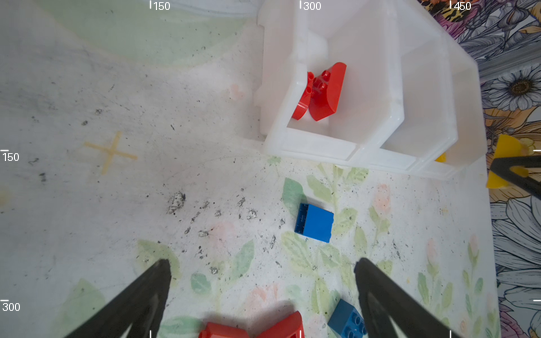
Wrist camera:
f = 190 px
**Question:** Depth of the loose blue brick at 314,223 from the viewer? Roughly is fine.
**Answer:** ~8 in

